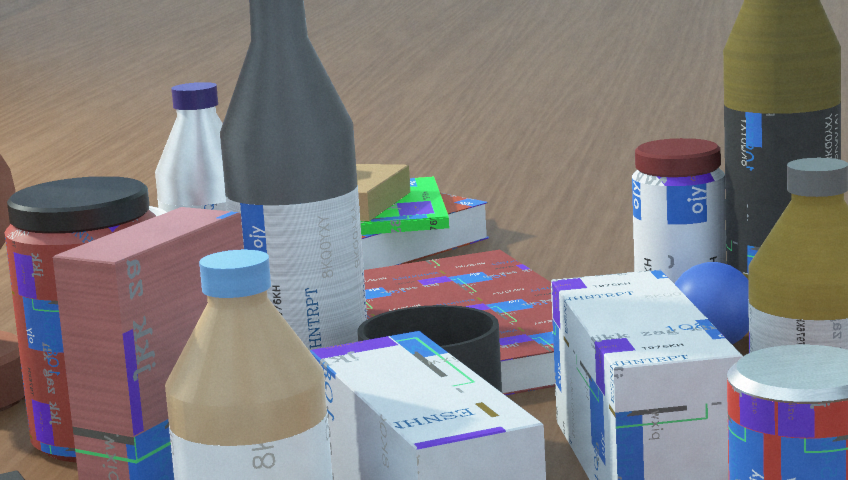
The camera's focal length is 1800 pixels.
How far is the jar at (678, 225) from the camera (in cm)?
126.1
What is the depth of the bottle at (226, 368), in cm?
78.4
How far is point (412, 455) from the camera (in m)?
0.79
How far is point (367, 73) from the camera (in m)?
2.29
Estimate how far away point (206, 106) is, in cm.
118.4
